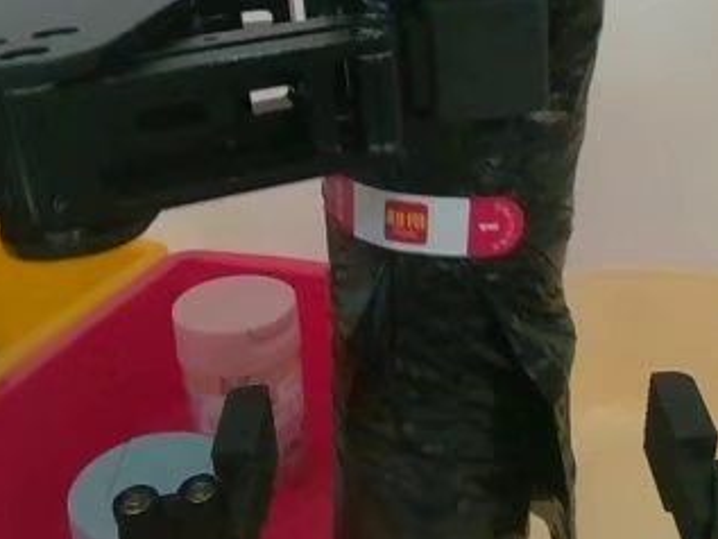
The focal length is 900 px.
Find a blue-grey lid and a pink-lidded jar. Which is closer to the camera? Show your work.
Blue-grey lid: pixel (161, 460), depth: about 26.4 cm
Pink-lidded jar: pixel (236, 324), depth: about 34.6 cm
Comparison: 26.4 < 34.6
Closer: blue-grey lid
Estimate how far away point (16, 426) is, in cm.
33.4
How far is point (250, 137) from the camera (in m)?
0.116
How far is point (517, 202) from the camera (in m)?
0.137
